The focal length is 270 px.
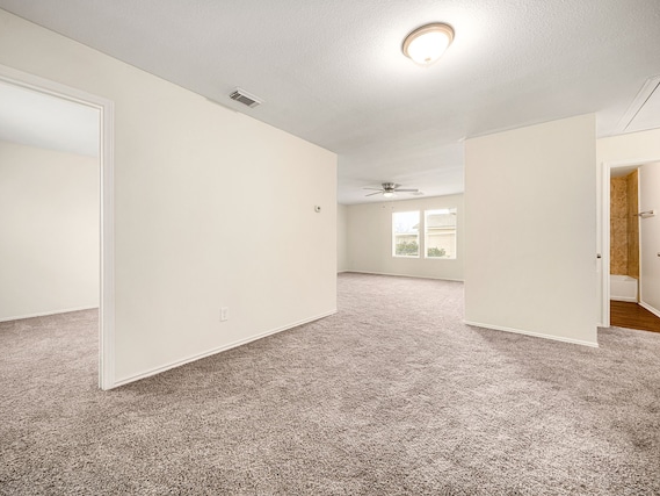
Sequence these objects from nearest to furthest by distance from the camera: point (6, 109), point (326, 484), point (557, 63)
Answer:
1. point (326, 484)
2. point (557, 63)
3. point (6, 109)

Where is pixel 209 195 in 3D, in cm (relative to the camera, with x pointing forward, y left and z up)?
(271, 123, 53)

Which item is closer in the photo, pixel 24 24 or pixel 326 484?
pixel 326 484

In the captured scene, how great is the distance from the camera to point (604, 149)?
3813 millimetres

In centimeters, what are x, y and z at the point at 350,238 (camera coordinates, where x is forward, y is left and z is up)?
(1040, -77, 36)

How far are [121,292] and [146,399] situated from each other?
84 centimetres

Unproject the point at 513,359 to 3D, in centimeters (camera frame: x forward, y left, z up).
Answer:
(271, -178, -108)

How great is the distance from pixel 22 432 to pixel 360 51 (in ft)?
10.9

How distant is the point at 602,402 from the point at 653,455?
54 cm

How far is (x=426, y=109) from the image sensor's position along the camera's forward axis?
9.68 ft

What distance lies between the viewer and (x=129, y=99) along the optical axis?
2.16 metres

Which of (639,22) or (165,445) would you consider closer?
(165,445)

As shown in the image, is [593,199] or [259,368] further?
[593,199]

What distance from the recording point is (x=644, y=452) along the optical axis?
4.98 ft

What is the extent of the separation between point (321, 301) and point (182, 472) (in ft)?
9.79

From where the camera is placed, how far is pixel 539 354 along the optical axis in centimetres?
282

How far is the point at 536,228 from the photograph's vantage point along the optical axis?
133 inches

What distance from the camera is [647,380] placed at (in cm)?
232

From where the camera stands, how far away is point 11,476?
124cm

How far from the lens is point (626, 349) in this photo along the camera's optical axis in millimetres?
2995

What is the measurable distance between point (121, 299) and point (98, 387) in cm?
70

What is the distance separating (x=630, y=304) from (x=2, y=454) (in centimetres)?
817

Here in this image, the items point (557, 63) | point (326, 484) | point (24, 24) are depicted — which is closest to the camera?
point (326, 484)
